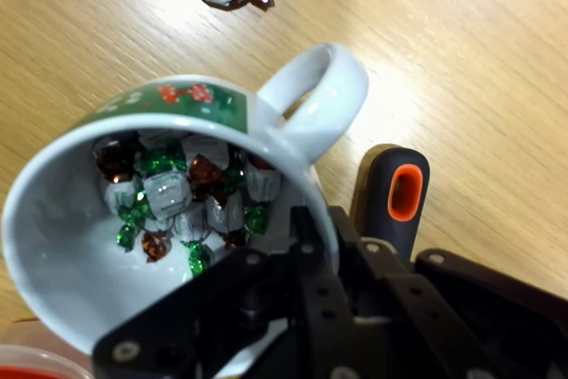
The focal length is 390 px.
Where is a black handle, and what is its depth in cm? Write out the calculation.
Position in the image: (398, 179)
Edges: (366, 194), (422, 207)
Span in the image = √((422 − 366)² + (207 − 194)²) = 57 px
Real span ≈ 3.6 cm
Depth = focal length × real span ÷ span in the image = 390 × 3.6 ÷ 57 = 24.6 cm
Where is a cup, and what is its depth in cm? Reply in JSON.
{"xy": [87, 285], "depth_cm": 17.7}
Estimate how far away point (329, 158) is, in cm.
26.4
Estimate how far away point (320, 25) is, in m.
0.243
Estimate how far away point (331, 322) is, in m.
0.086
